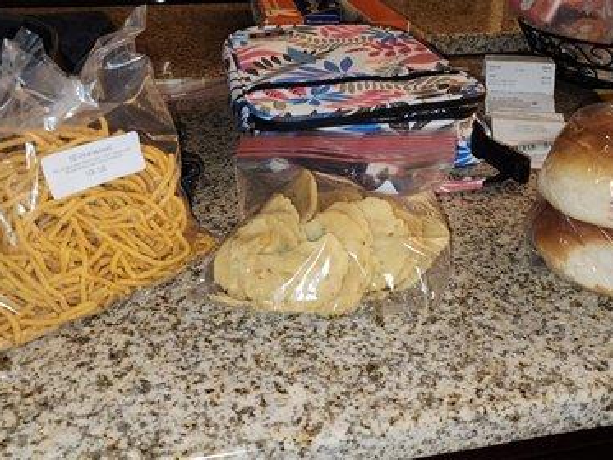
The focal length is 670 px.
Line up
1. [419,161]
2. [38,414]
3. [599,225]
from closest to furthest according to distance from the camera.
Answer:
[38,414]
[599,225]
[419,161]

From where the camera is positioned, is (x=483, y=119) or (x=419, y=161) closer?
(x=419, y=161)

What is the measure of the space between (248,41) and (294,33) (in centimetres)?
6

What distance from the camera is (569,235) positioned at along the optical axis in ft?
1.89

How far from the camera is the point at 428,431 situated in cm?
47

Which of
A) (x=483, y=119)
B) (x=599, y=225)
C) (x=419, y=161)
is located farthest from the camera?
(x=483, y=119)

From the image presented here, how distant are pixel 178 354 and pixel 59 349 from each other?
3.6 inches

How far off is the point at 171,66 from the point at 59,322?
607 mm

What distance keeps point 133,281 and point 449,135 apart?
355 millimetres

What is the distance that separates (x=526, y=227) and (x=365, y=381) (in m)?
0.25

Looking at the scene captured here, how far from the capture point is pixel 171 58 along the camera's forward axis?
1.09 metres

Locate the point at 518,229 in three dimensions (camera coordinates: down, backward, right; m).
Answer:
(0.00, -0.68, 0.22)

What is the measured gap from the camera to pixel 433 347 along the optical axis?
20.7 inches

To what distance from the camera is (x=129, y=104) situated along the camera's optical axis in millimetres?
580

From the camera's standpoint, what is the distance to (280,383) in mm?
496

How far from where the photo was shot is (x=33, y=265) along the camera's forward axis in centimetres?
53

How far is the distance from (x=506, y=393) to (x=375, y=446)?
11 centimetres

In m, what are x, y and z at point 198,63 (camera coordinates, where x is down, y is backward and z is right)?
(-0.26, -1.07, -0.17)

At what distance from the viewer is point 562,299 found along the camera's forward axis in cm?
58

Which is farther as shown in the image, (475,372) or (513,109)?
(513,109)

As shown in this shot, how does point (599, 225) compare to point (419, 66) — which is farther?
point (419, 66)

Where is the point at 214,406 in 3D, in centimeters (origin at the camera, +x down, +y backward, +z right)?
(13, -48, -7)

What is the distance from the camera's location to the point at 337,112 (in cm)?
66
